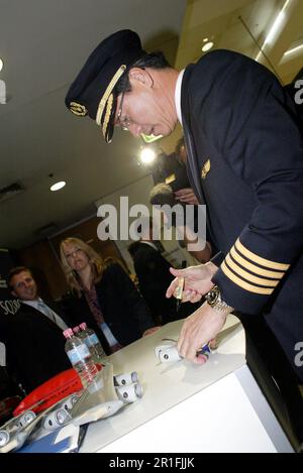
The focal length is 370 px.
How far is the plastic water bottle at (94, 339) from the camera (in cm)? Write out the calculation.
Edges: (81, 323), (103, 359)
True span ≈ 20.5 cm
Apparent span = sqrt((103 - 81)^2 + (359 - 323)^2) = 42 px
Distance from the camera = focal length * true span / apparent span = 370 * 20.5 / 42 = 180.6 cm
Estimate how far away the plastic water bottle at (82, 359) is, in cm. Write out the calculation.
Edges: (67, 328), (97, 388)
True span ≈ 23.3 cm
Apparent span = sqrt((97 - 67)^2 + (388 - 328)^2) = 67 px
Distance from the camera = focal length * true span / apparent span = 370 * 23.3 / 67 = 128.7 cm
